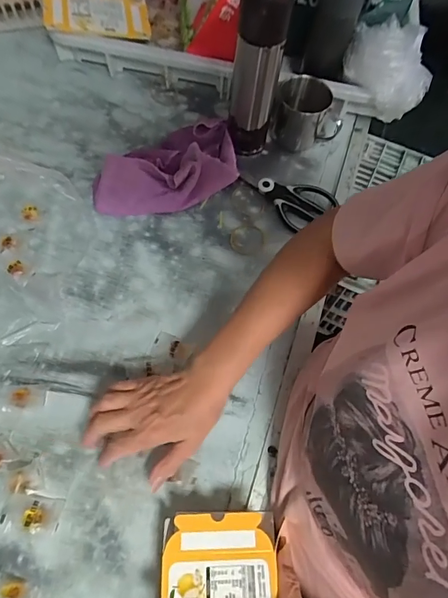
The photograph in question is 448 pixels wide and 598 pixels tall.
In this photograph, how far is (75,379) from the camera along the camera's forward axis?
465mm

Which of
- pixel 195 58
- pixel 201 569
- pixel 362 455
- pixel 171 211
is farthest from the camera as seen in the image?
pixel 195 58

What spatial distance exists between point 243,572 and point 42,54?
0.882 metres

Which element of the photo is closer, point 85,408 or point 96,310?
point 85,408

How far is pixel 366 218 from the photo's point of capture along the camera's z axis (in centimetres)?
34.2

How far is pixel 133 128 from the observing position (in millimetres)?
658

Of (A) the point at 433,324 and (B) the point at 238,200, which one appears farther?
(B) the point at 238,200

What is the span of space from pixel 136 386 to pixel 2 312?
21.5 centimetres

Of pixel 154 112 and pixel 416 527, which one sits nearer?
pixel 416 527

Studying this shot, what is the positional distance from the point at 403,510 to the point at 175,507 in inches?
9.49

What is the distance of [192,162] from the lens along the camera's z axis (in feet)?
1.895

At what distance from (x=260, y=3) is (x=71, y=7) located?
43.8 centimetres

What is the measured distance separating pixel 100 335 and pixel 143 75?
0.517m

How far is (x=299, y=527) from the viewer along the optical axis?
0.380m

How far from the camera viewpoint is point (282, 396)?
0.473 m

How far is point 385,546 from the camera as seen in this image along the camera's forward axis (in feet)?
0.871

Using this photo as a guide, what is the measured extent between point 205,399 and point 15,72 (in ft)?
2.284

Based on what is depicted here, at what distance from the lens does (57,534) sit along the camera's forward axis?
0.395 m

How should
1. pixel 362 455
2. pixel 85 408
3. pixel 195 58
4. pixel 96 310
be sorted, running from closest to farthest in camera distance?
pixel 362 455 → pixel 85 408 → pixel 96 310 → pixel 195 58

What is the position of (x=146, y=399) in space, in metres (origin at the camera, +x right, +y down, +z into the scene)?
(-0.080, 0.103, 0.404)

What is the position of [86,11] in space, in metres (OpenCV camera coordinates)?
(-0.242, -0.508, 0.692)

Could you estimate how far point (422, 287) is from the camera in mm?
281

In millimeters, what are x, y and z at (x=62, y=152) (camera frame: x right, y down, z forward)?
(-257, -233, 625)
